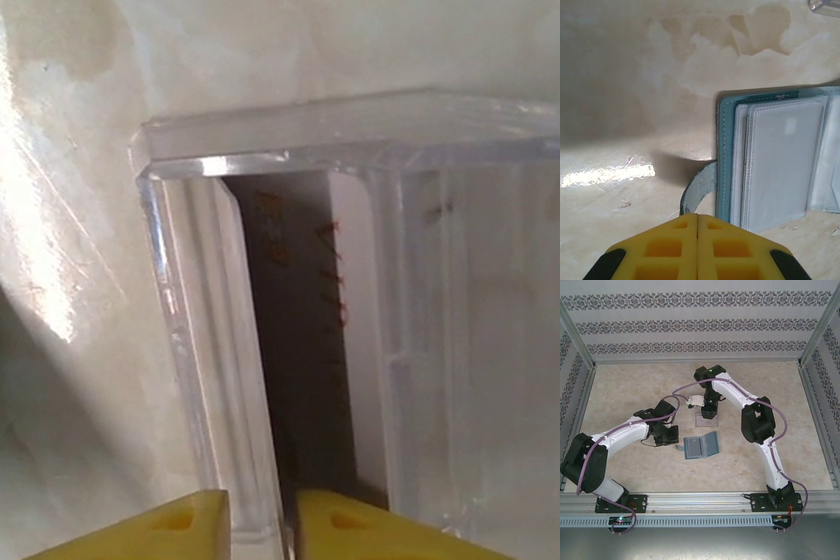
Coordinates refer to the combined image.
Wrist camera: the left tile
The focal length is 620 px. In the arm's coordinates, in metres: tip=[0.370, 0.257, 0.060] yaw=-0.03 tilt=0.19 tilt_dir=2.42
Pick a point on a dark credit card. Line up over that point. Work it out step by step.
Dark credit card: pixel (298, 330)
Where the gripper would land: (293, 372)
Offset right in the picture ≈ 0.003 m
Offset up in the picture ≈ 0.022 m
Picture right, in the arm's axes = (cos(yaw), sin(yaw)) = (cos(-0.03), sin(-0.03)) = (1.000, -0.030)
Picture up, in the arm's axes = (-sin(yaw), cos(yaw)) = (0.030, 1.000)
Move = offset right × picture right + offset up × picture up = 0.003 × (1.000, -0.030) + 0.022 × (0.030, 1.000) = (0.004, 0.022) m
Goal = tip + move = (0.370, 0.257) + (0.004, 0.022) = (0.374, 0.279) m
Length of the move = √(0.004² + 0.022²) = 0.022 m
Lined up to begin with (within 0.02 m)? 0.022 ≥ 0.02, so no
